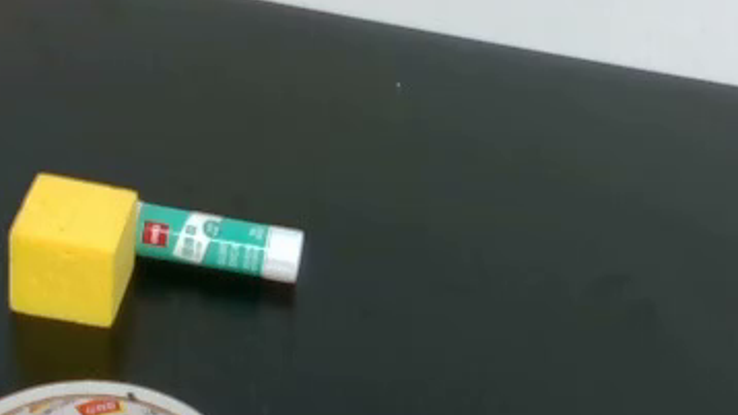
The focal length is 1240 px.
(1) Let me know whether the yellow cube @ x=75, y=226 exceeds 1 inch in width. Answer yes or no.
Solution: yes
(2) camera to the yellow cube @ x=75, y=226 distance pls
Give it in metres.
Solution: 0.437 metres
